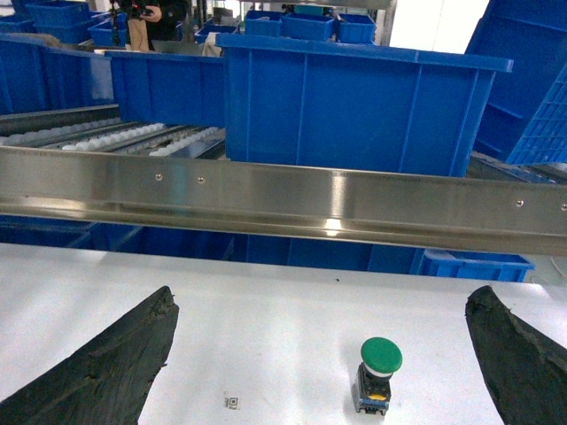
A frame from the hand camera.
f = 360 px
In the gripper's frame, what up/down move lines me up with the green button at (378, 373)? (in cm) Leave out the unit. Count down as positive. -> 21.2
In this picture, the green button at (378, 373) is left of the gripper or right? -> right
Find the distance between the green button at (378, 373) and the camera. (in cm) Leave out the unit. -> 31.9
